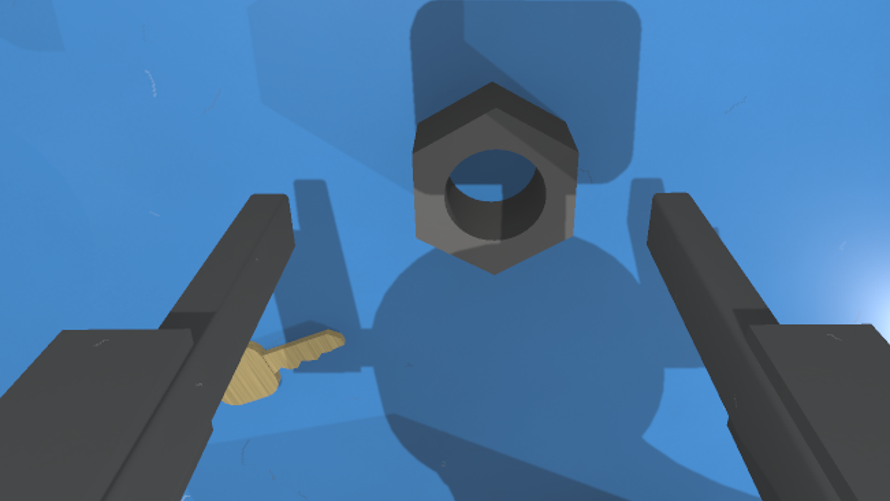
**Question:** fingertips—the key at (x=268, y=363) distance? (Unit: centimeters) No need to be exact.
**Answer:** I estimate 9 cm.

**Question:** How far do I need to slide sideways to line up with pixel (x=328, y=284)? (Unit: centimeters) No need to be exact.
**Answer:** From here, 4 cm left.

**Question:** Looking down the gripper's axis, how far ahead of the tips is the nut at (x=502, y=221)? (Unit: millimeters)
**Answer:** Looks like 16 mm.

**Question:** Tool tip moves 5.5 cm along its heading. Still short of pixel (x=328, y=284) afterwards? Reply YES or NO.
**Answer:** NO

